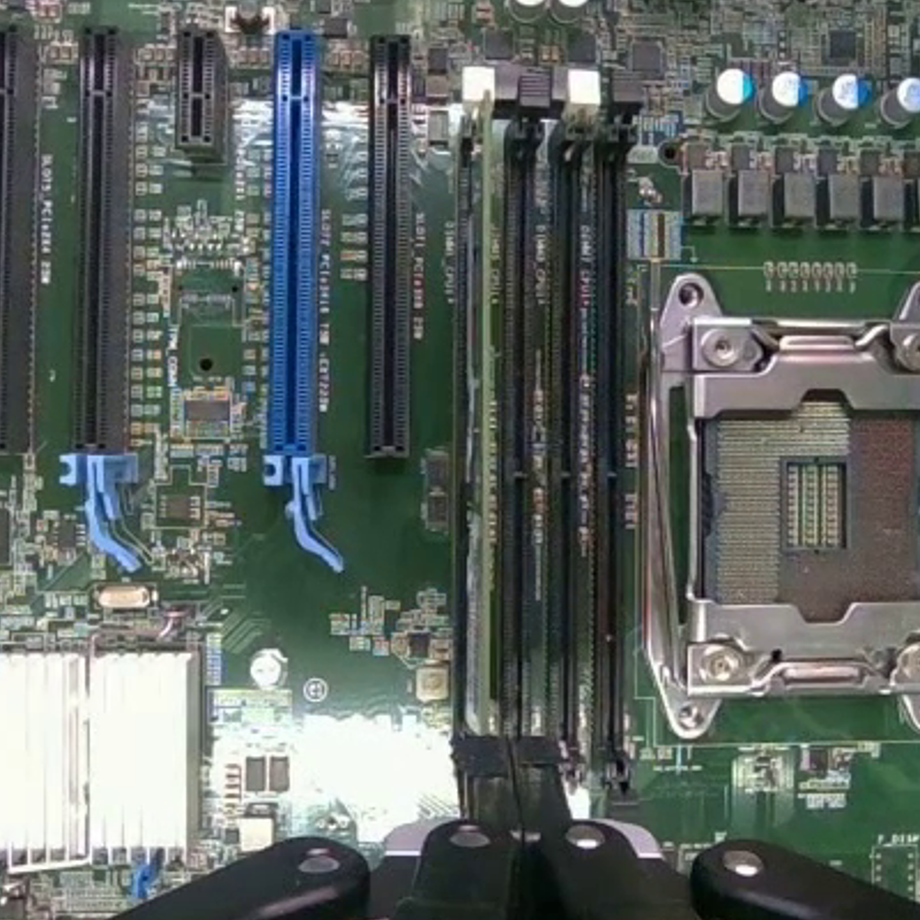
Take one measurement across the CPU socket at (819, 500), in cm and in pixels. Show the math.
True span ≈ 8.3 cm
Endpoints: (819, 320), (819, 693)
Span in pixels = 693 − 320 = 373 px
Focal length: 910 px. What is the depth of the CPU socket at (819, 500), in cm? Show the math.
Depth = focal length × true span ÷ span in pixels = 910 × 8.3 ÷ 373 = 20.2 cm
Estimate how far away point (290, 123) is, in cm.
19.5
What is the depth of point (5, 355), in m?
0.191
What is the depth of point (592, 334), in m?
0.202
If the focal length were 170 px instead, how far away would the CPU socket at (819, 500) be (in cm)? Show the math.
Depth = focal length × true span ÷ span in pixels = 170 × 8.3 ÷ 373 = 3.8 cm
